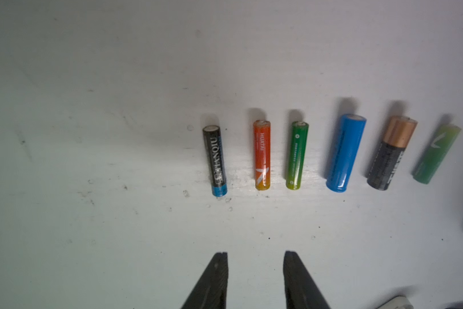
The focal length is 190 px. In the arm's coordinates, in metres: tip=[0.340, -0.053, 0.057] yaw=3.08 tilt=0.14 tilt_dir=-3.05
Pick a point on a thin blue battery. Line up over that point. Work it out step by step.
Thin blue battery: at (352, 123)
Going straight down, the gripper lands at: (249, 196)
Error right in the picture: about 0.061 m
Error up in the picture: about 0.053 m
Picture right, in the arm's axes = (cos(yaw), sin(yaw)) = (cos(3.08), sin(3.08)) = (-0.998, 0.062)
Picture up, in the arm's axes = (-sin(yaw), cos(yaw)) = (-0.062, -0.998)
Move = error right * picture right + error up * picture up = 0.061 * (-0.998, 0.062) + 0.053 * (-0.062, -0.998) = (-0.064, -0.049) m
Target = tip + move = (0.340, -0.053) + (-0.064, -0.049) = (0.276, -0.102) m
Length of the move = sqrt((-0.064)^2 + (-0.049)^2) = 0.081 m
Lined up already (within 0.02 m)? 0.081 >= 0.02, so no
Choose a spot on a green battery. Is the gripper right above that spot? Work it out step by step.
Green battery: at (447, 132)
Going straight down, the gripper lands at: (249, 196)
Error right in the picture: about 0.136 m
Error up in the picture: about 0.041 m
Picture right, in the arm's axes = (cos(yaw), sin(yaw)) = (cos(3.08), sin(3.08)) = (-0.998, 0.062)
Picture up, in the arm's axes = (-sin(yaw), cos(yaw)) = (-0.062, -0.998)
Move = error right * picture right + error up * picture up = 0.136 * (-0.998, 0.062) + 0.041 * (-0.062, -0.998) = (-0.138, -0.032) m
Target = tip + move = (0.340, -0.053) + (-0.138, -0.032) = (0.202, -0.085) m
Length of the move = sqrt((-0.138)^2 + (-0.032)^2) = 0.142 m
Lined up (within 0.02 m)? 0.142 >= 0.02, so no
